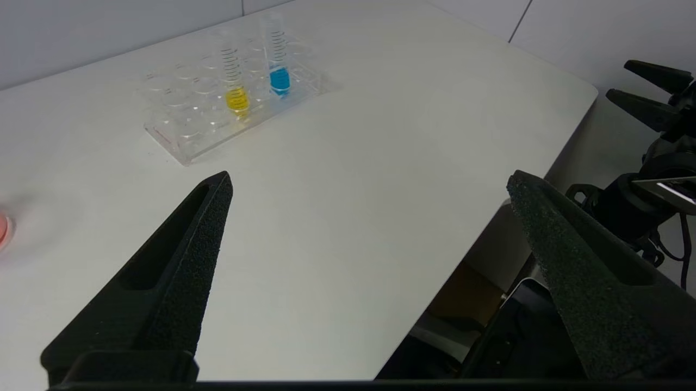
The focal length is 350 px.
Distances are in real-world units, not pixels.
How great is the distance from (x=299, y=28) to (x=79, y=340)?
688mm

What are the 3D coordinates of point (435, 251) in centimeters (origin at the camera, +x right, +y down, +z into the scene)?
(10.3, 6.6, 39.7)

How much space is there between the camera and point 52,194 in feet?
1.22

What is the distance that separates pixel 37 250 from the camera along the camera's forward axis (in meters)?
0.33

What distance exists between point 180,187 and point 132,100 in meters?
0.17

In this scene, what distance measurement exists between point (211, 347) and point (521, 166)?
1.497 ft

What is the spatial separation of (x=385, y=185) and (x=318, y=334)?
202 mm

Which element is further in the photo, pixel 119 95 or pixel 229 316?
pixel 119 95

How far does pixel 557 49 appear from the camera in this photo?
688 mm

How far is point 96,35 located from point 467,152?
0.56 meters

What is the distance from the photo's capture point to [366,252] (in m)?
0.39

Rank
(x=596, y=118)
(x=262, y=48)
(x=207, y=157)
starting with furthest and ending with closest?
(x=596, y=118) → (x=262, y=48) → (x=207, y=157)

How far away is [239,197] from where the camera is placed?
405 mm

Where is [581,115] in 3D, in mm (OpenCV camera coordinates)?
(415, -135, 608)

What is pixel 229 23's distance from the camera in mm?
634

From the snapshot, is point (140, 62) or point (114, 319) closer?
point (114, 319)

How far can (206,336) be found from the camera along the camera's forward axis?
31.0cm

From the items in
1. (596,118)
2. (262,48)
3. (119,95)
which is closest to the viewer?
(119,95)

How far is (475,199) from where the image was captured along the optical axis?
17.91 inches

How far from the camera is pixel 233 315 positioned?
12.78 inches

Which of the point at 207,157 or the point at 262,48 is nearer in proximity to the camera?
the point at 207,157

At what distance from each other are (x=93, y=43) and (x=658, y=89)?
36.30 inches

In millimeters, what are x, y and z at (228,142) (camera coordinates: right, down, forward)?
(-151, -66, 457)
